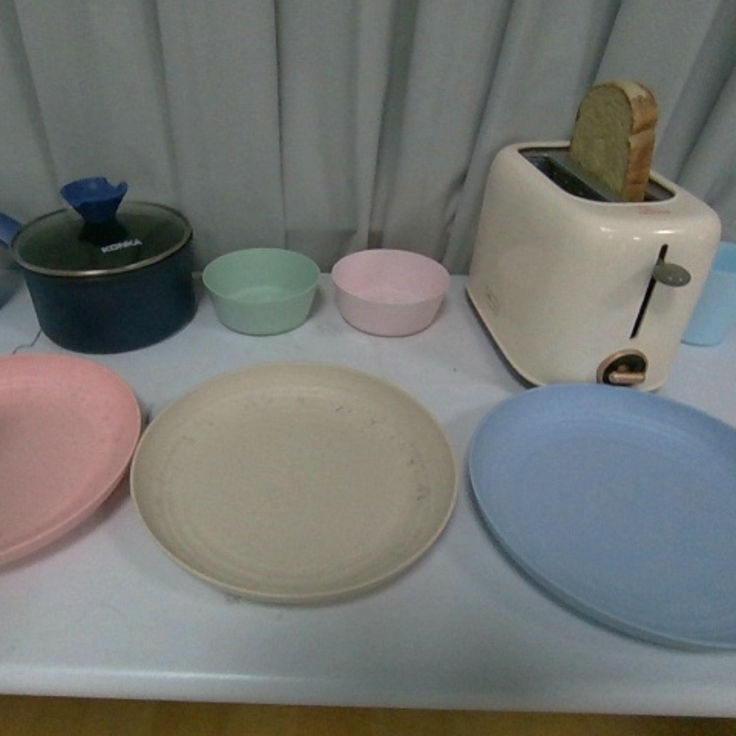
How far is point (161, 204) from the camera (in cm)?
64.0
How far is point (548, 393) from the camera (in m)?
0.49
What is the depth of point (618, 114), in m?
0.49
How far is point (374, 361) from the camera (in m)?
0.57
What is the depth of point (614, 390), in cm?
48.7
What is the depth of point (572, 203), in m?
0.48
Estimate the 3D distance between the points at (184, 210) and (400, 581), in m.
0.44
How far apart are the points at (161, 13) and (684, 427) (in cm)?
55.6
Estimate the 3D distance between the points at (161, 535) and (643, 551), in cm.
31.3
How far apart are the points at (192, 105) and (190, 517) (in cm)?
38.3
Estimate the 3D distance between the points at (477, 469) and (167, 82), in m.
0.44
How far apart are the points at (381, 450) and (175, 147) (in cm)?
36.4
